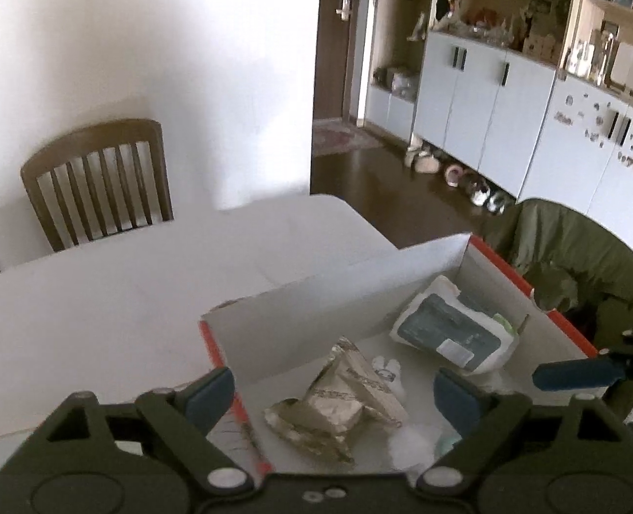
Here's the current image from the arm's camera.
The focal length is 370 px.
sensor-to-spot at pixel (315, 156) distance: 242.2 centimetres
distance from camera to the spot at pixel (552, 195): 155.8 centimetres
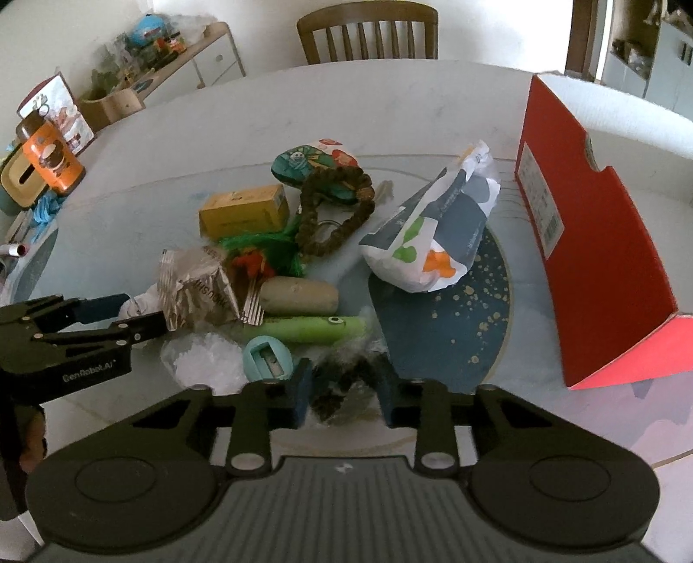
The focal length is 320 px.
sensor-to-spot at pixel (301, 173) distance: 24.4 centimetres
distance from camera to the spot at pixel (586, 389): 15.9 centimetres
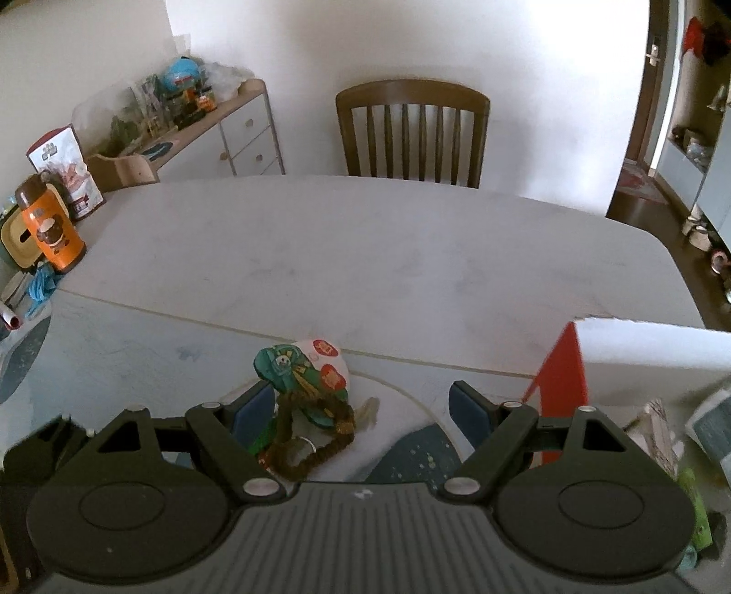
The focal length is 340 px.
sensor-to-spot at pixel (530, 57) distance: 70.2 centimetres
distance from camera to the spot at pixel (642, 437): 19.0 centimetres
